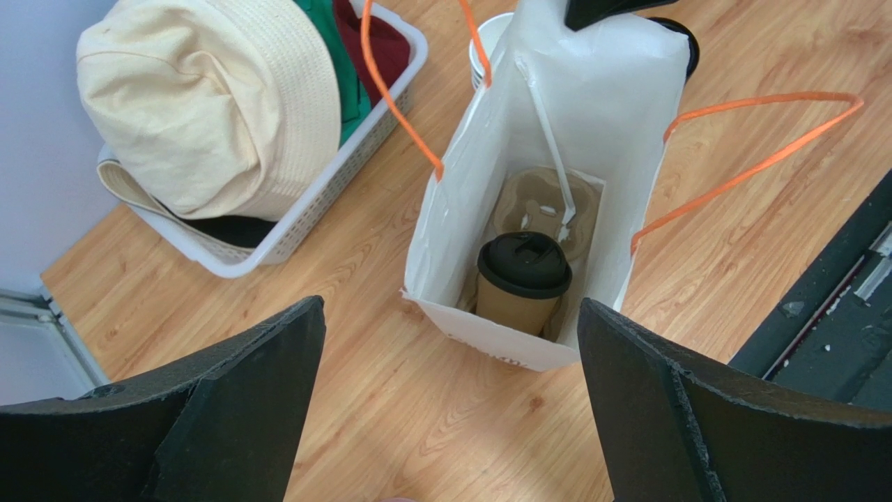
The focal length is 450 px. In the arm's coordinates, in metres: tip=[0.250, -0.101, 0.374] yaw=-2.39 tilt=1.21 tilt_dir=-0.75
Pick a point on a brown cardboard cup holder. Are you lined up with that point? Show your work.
Brown cardboard cup holder: at (550, 204)
Spot straight below the gripper: (506, 379)
Offset right in the image ≈ 0.054 m
Offset up in the image ≈ 0.173 m
Image right, in the arm's axes = (cos(yaw), sin(yaw)) = (cos(-2.39), sin(-2.39)) = (-0.731, -0.683)
Image up, in the arm's axes = (-sin(yaw), cos(yaw)) = (0.683, -0.731)
Move = offset right × image right + offset up × image up = 0.054 × (-0.731, -0.683) + 0.173 × (0.683, -0.731) = (0.079, -0.163) m
Target = tip + move = (0.250, -0.101) + (0.079, -0.163) = (0.329, -0.264) m
Length of the move = √(0.079² + (-0.163)²) = 0.181 m
Lined up (within 0.02 m)? 0.181 ≥ 0.02, so no
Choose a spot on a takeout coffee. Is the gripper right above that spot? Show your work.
Takeout coffee: at (524, 280)
Spot straight below the gripper: (506, 379)
Offset right in the image ≈ 0.024 m
Offset up in the image ≈ 0.075 m
Image right, in the arm's axes = (cos(yaw), sin(yaw)) = (cos(-2.39), sin(-2.39)) = (-0.731, -0.683)
Image up, in the arm's axes = (-sin(yaw), cos(yaw)) = (0.683, -0.731)
Move = offset right × image right + offset up × image up = 0.024 × (-0.731, -0.683) + 0.075 × (0.683, -0.731) = (0.034, -0.071) m
Target = tip + move = (0.250, -0.101) + (0.034, -0.071) = (0.284, -0.172) m
Length of the move = √(0.034² + (-0.071)²) = 0.079 m
Lined up (within 0.02 m)? 0.079 ≥ 0.02, so no
